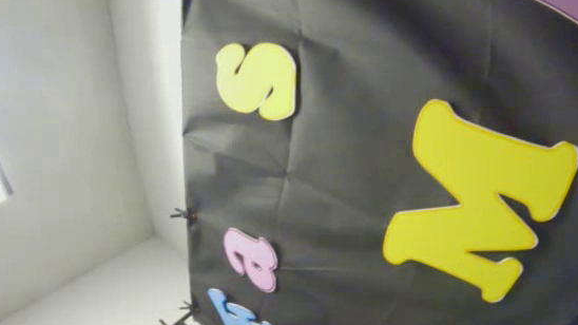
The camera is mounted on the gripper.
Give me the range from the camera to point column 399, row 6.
~51.1 centimetres.
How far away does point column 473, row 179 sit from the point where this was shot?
~50.2 centimetres.
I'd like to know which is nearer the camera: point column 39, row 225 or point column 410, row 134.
Point column 410, row 134.
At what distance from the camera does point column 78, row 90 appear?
~170.0 centimetres.
